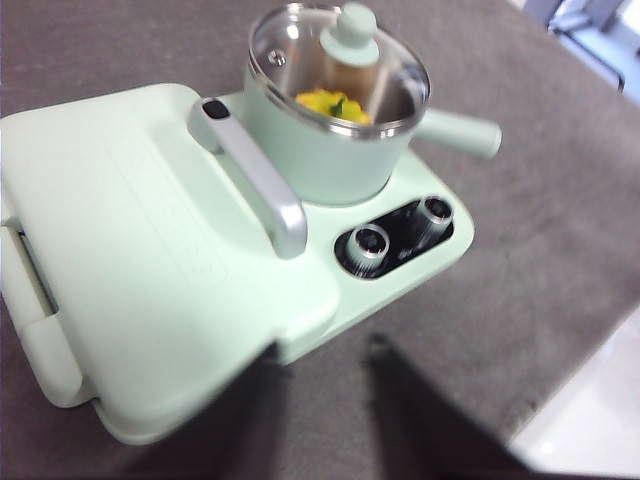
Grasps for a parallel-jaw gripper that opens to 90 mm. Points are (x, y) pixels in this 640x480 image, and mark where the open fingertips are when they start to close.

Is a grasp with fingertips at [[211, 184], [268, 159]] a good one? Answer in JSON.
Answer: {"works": true}

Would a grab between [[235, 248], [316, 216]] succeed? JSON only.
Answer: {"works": false, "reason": "off_balance"}

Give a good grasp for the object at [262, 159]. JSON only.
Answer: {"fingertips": [[218, 208], [297, 184]]}

